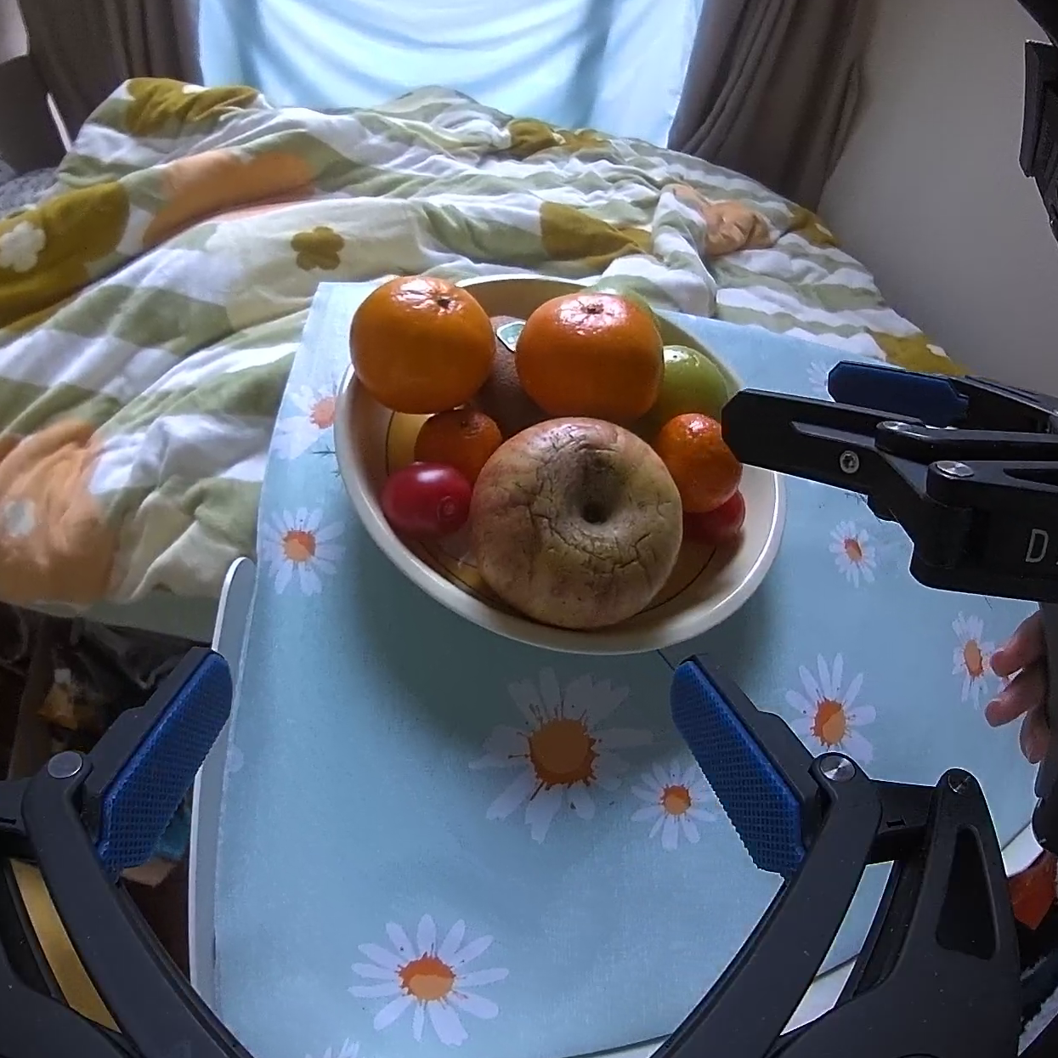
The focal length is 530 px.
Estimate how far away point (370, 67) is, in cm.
100.9
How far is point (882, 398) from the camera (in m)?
0.143
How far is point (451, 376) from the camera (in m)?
0.190
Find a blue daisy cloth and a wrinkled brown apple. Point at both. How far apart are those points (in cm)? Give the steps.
Blue daisy cloth: pixel (478, 853), depth ≈ 15.2 cm
Wrinkled brown apple: pixel (577, 519), depth ≈ 15.4 cm
Gap across the image ≈ 12.0 cm
Depth gap = 15.4 − 15.2 = 0.2 cm
Distance = √(gap across the image² + depth gap²) = √(12.0² + 0.2²) = 12.0 cm
